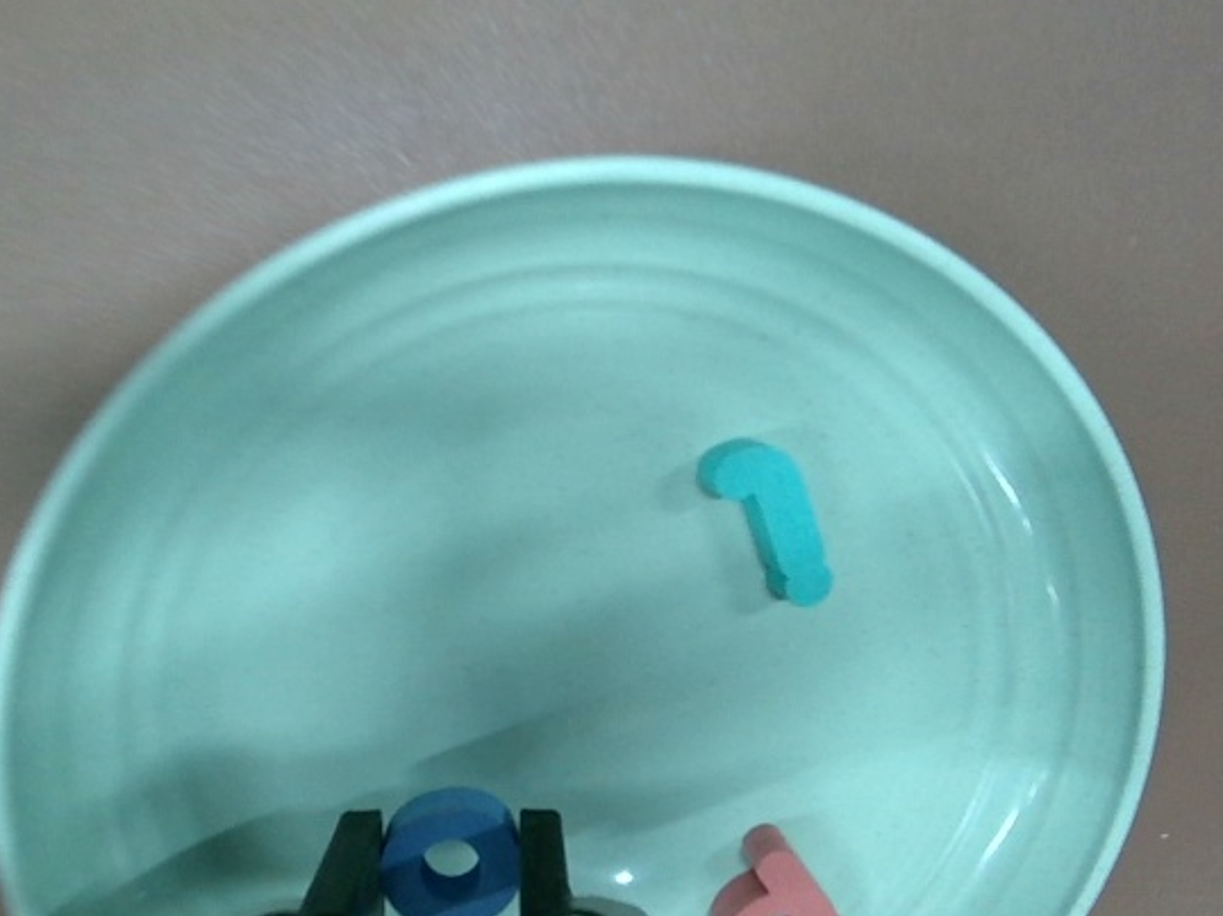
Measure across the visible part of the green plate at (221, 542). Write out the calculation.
True span ~ 18.3 cm
Edges: (30, 525), (1164, 650)
Apparent span = sqrt((1164 - 30)**2 + (650 - 525)**2) = 1141 px
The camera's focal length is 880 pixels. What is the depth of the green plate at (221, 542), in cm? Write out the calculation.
Distance = focal length * true span / apparent span = 880 * 18.3 / 1141 = 14.1 cm
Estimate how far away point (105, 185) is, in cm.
13.7
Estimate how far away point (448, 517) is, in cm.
15.3
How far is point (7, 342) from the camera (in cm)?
14.1
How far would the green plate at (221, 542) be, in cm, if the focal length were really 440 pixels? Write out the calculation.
Distance = focal length * true span / apparent span = 440 * 18.3 / 1141 = 7.1 cm
